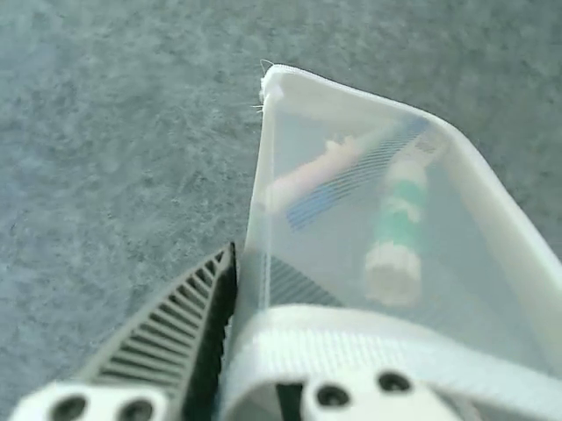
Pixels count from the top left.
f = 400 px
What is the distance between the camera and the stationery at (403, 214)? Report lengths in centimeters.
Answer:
24 centimeters
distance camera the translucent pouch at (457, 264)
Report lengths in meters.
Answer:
0.23 meters
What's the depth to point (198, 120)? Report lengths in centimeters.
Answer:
24 centimeters
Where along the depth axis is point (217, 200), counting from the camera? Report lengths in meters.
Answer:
0.24 meters
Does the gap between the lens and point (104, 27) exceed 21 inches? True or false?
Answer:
false
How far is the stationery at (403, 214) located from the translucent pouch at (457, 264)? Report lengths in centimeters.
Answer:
4 centimeters
